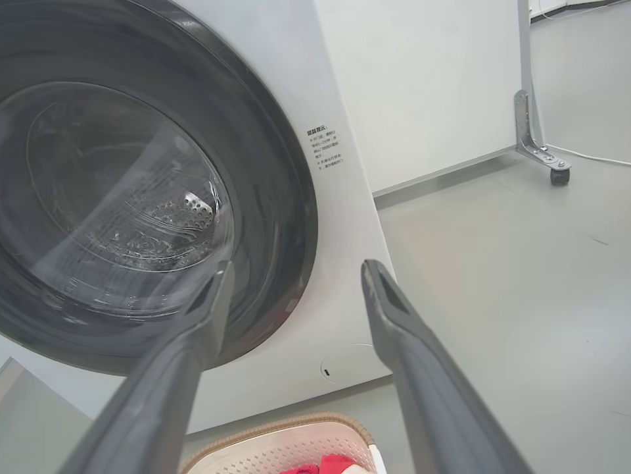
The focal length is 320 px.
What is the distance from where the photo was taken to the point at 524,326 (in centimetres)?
59.3

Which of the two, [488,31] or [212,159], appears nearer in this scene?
[212,159]

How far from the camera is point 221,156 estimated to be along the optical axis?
366 millimetres

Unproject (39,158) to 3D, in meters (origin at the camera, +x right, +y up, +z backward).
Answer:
(-0.328, 0.093, -0.375)

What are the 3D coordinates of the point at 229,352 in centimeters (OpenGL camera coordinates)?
(-12.8, -17.0, -46.0)

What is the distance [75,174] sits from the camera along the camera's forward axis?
15.43 inches

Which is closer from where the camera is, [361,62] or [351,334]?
[351,334]

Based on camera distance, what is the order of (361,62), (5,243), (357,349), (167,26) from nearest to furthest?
(167,26), (5,243), (357,349), (361,62)

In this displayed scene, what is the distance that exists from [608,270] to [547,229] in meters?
0.184

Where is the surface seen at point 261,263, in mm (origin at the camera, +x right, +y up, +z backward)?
(-72, -36, -424)

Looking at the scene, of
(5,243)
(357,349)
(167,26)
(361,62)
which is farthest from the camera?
(361,62)

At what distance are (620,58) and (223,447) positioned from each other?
222.5 cm

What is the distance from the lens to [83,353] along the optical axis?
45.0 cm

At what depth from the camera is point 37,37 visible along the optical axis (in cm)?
28.4

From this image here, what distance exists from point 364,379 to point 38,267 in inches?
21.27

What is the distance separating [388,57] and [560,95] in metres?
0.998

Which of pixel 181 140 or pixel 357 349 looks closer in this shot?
pixel 181 140

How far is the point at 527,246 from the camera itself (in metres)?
0.766

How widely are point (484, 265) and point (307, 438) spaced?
56.2 centimetres

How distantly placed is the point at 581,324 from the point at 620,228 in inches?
12.20

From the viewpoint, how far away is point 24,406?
2.931 feet

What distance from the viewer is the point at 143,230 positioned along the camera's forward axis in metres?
0.439

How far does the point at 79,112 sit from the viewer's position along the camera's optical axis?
1.137 feet
